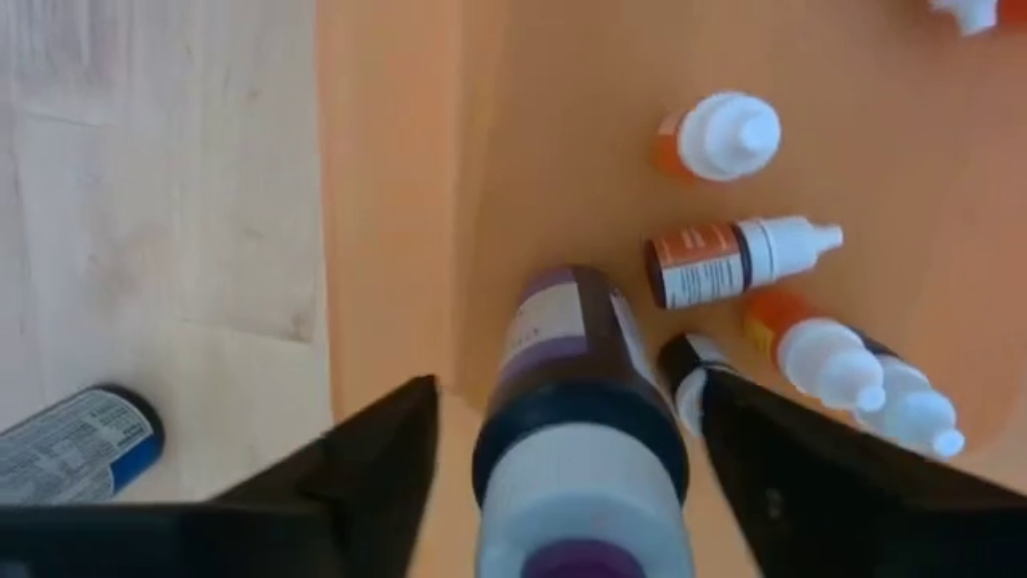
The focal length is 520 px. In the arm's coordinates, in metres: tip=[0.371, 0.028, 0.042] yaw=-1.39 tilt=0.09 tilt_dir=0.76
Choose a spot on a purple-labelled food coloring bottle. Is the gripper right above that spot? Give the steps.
Purple-labelled food coloring bottle: at (578, 421)
Going straight down, the gripper lands at: (565, 385)
Offset right in the image ≈ 0.001 m
Offset up in the image ≈ 0.009 m (as if seen from straight overhead; perspective puts the point's pixel below the landing spot)
Image right, in the arm's axes = (cos(yaw), sin(yaw)) = (cos(-1.39), sin(-1.39)) = (0.180, -0.984)
Image up, in the arm's axes = (-sin(yaw), cos(yaw)) = (0.984, 0.180)
Move = offset right · image right + offset up · image up = 0.001 · (0.180, -0.984) + 0.009 · (0.984, 0.180) = (0.009, 0.001) m
Target = tip + move = (0.371, 0.028) + (0.009, 0.001) = (0.380, 0.029) m
Length of the move = √(0.009² + 0.001²) = 0.009 m
Lined up (within 0.02 m)? 0.009 < 0.02, so yes
